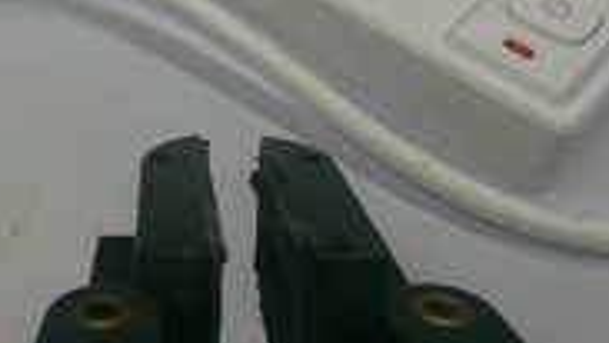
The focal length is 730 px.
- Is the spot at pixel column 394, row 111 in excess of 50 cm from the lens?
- no
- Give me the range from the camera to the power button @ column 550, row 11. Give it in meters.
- around 0.168 m
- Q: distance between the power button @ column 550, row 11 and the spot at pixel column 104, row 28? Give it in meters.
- around 0.116 m
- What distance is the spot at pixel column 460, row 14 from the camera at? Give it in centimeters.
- around 17.1 cm
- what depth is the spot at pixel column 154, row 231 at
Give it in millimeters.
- around 77 mm
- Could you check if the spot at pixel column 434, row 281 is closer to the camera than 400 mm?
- yes
